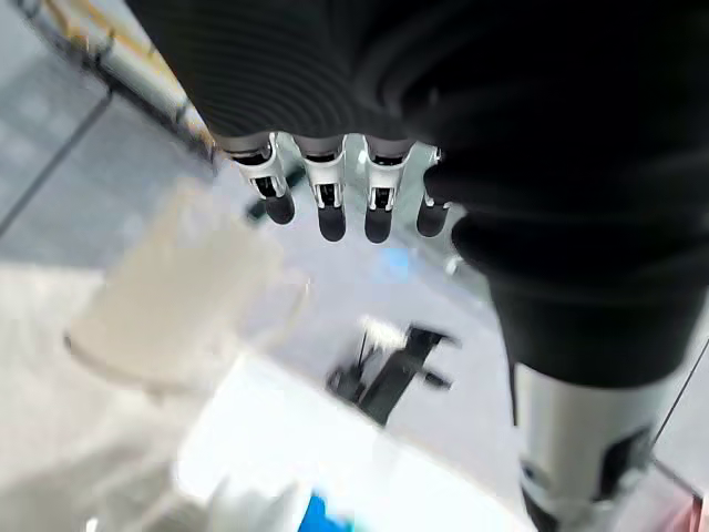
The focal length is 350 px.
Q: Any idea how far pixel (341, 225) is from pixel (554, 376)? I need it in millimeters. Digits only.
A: 127
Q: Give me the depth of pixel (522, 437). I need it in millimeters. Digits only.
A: 93
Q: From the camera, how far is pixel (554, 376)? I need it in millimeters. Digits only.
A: 70
